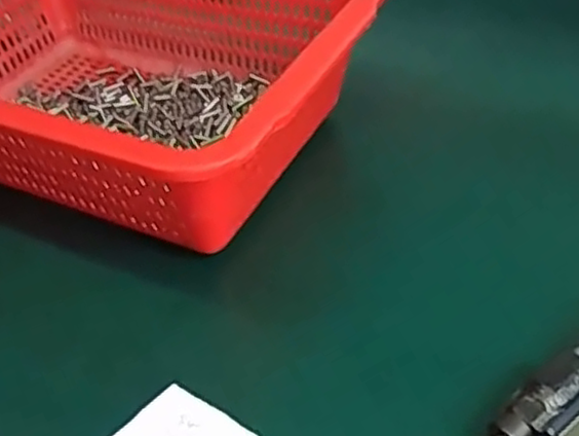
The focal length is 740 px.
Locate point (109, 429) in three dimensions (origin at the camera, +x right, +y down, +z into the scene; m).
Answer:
(-0.081, 0.094, 0.331)

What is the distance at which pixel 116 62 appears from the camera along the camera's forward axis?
57.4 centimetres

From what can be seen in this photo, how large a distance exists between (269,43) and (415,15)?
26.3 cm

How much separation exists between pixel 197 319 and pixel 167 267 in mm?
50

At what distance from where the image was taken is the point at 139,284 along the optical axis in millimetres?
405

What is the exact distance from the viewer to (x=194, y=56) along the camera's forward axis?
547 mm

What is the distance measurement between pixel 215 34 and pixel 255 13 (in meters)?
0.041

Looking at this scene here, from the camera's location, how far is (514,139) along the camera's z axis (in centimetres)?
49.6

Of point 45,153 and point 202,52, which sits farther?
point 202,52

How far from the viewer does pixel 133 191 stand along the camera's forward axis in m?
0.388

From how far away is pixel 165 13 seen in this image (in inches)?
21.61

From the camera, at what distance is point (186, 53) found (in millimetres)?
552

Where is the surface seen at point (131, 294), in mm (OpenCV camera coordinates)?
(-86, 41, 397)

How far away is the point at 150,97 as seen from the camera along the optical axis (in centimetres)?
52.7

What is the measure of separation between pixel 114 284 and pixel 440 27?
0.450 metres

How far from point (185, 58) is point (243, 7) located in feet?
0.233

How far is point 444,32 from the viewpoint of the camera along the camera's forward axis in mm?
713

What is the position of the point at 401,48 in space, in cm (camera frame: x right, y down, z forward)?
(11.0, -16.7, 72.6)

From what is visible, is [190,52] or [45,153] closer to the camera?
[45,153]

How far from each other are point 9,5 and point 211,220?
303 mm
